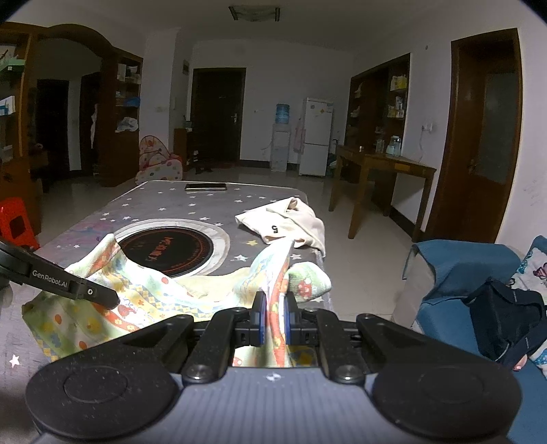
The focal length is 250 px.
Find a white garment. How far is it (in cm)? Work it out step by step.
Position in the image: (287, 218)
Edge pixels: (245, 212), (324, 230)
Apparent size = sqrt((324 - 245)^2 + (230 - 212)^2) = 81 px
Physical size ≈ 21.3 cm
Distance from the camera = focal length * physical size / apparent size = 250 * 21.3 / 81 = 65.7 cm
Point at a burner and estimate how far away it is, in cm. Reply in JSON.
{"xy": [171, 250], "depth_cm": 52.0}
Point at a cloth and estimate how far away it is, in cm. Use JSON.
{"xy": [462, 265], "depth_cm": 84.0}
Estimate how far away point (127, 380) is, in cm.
4.5
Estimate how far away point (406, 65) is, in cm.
228.0
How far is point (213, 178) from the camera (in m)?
3.895
